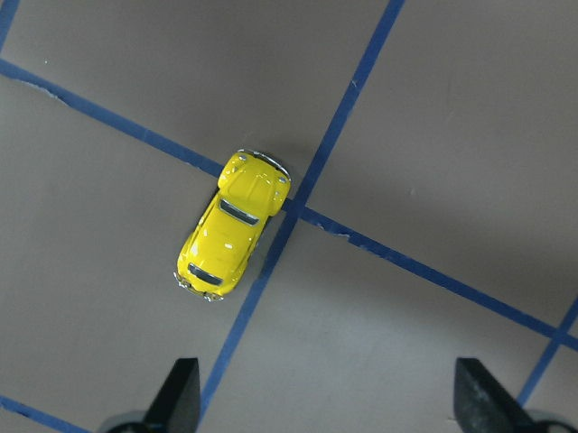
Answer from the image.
distance camera the surface at (463, 120)
Reply in plain English. -> The camera is separated from the surface at (463, 120) by 312 millimeters.
The surface at (143, 34) is less than 700 millimeters from camera, true? Return a boolean. -> True
How far is the surface at (93, 365) away from the surface at (463, 120)? Reply in plain English. -> The straight-line distance between the surface at (93, 365) and the surface at (463, 120) is 344 millimeters.
What depth does the camera see the surface at (37, 174) at? Reply in plain English. -> In camera coordinates, the surface at (37, 174) has a depth of 306 millimeters.
distance camera the surface at (518, 145)
Reply in plain English. -> The estimated depth of the surface at (518, 145) from the camera is 316 millimeters.
i need the depth for the surface at (158, 15)
Reply in plain English. -> Relative to the camera, the surface at (158, 15) sits at a depth of 292 millimeters.
distance the surface at (518, 145) and the surface at (158, 15)
Reply in plain English. -> Going straight from the surface at (518, 145) to the surface at (158, 15) covers 279 millimeters.
From where this photo was taken, how far away is the surface at (93, 365)? Reply in plain English. -> Seen from the camera, the surface at (93, 365) lies at a depth of 333 millimeters.
